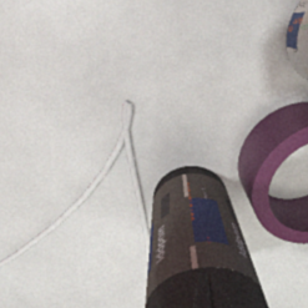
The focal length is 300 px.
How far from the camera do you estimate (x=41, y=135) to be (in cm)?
24.1

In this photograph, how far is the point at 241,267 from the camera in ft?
0.473

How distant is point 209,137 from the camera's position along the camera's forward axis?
0.773 ft

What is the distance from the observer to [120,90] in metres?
0.225

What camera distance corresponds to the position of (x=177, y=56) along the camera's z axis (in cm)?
21.4

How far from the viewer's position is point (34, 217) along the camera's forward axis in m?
0.273

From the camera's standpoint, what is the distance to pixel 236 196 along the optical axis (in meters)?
0.256

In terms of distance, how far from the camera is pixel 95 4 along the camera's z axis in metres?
0.204

